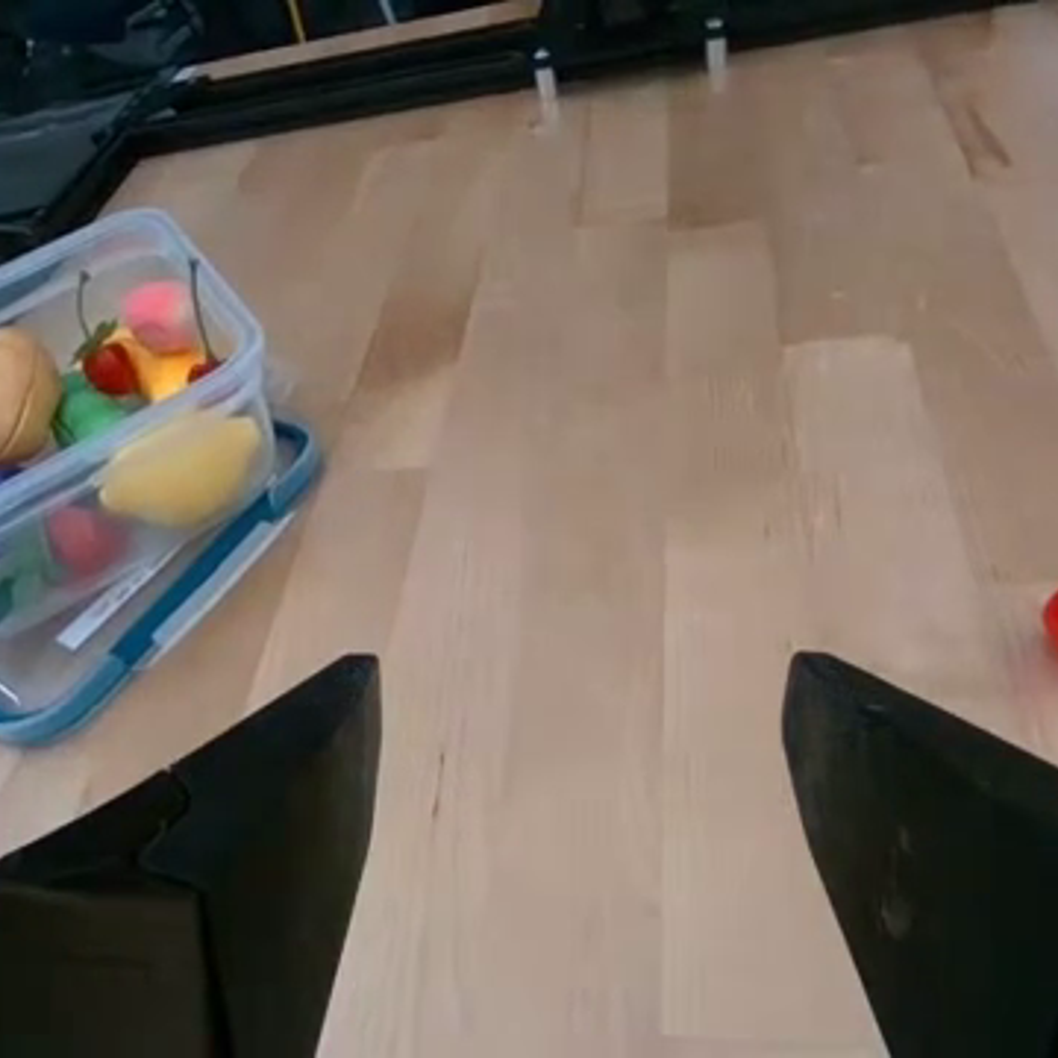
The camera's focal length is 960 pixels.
**From this vantage point, how far off is the yellow lemon at pixel (174, 474)? Tell me briefly.**
Maybe 33.7 cm.

**Looking at the picture, what's the actual width of the yellow lemon at pixel (174, 474)? Tell me briefly.**
About 5.9 cm across.

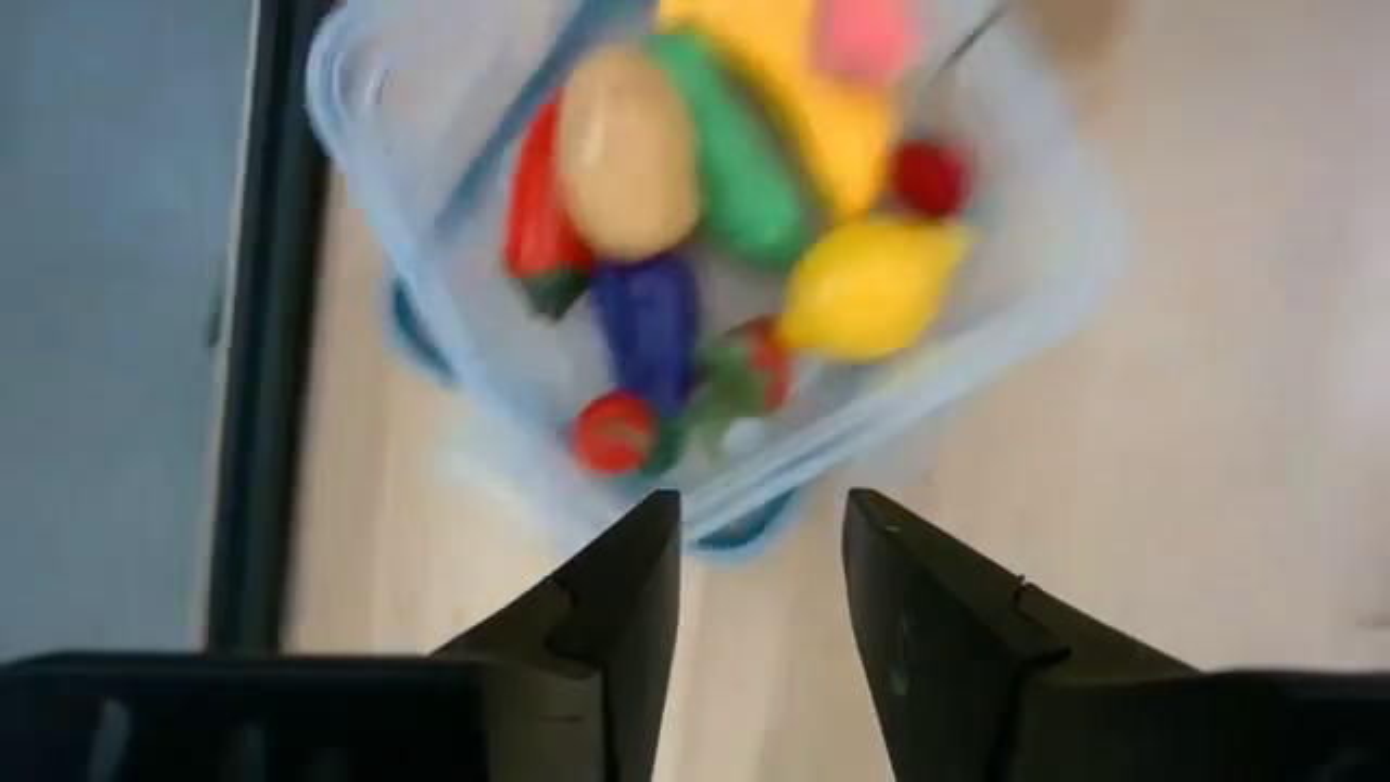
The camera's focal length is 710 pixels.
**From this vantage point, how far off is the yellow lemon at pixel (872, 279)? Tell me briefly.**
Maybe 19.8 cm.

**Looking at the picture, what's the actual width of the purple eggplant at pixel (643, 294)? Tell me briefly.**
About 2.7 cm across.

